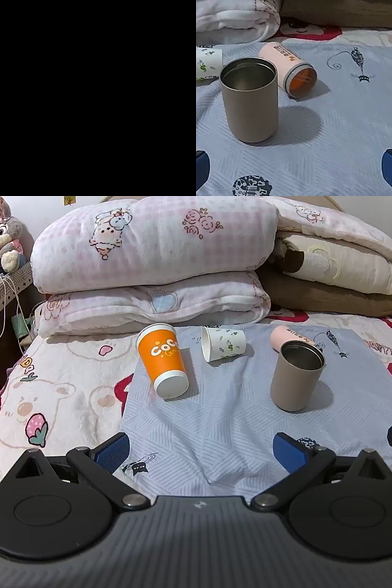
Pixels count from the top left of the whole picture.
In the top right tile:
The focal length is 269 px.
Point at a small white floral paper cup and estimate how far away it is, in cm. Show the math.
Pixel: (200, 63)
Opposite edges: (200, 47), (200, 81)
Size in pixels = 81 - 47 = 34 px
Real size ≈ 6.2 cm
Distance from the camera = focal length × real size / size in pixels = 269 × 6.2 / 34 = 49.1 cm
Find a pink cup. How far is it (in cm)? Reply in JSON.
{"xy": [289, 69], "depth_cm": 43.2}
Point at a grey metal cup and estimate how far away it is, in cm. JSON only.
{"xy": [250, 100], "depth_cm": 32.8}
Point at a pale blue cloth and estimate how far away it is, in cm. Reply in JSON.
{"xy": [334, 126], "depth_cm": 41.5}
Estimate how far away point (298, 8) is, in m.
0.666
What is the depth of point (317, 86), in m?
0.489
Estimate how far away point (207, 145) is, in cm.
37.7
